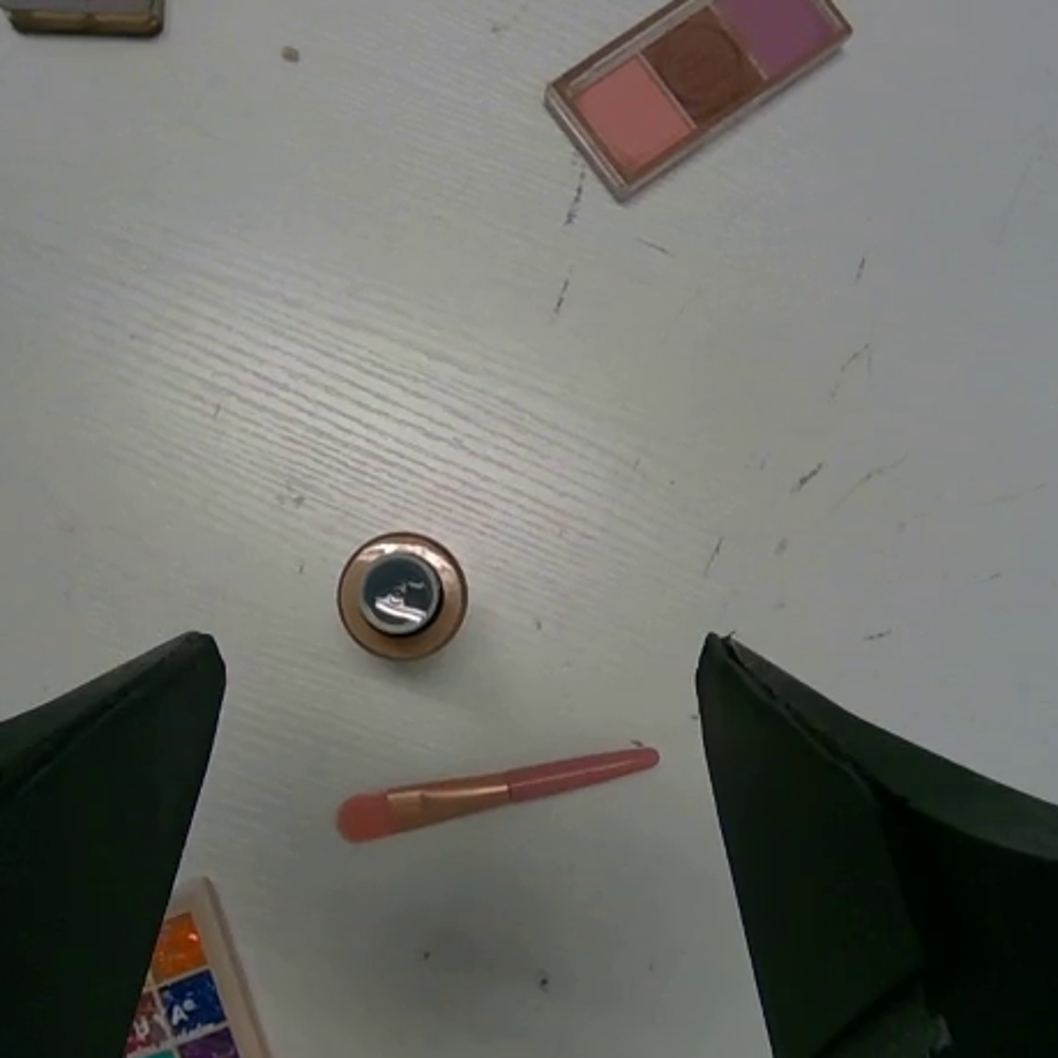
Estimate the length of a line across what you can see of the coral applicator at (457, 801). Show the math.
True size ≈ 10.5 cm
Edges: (337, 822), (648, 769)
Size in the image = √((648 − 337)² + (822 − 769)²) = 315 px
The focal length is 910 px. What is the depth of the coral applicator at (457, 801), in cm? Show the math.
Depth = focal length × true size ÷ size in the image = 910 × 10.5 ÷ 315 = 30.3 cm
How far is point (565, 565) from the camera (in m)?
0.308
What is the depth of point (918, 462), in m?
0.319
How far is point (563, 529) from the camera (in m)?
0.309
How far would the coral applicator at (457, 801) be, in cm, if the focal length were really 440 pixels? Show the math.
Depth = focal length × true size ÷ size in the image = 440 × 10.5 ÷ 315 = 14.7 cm
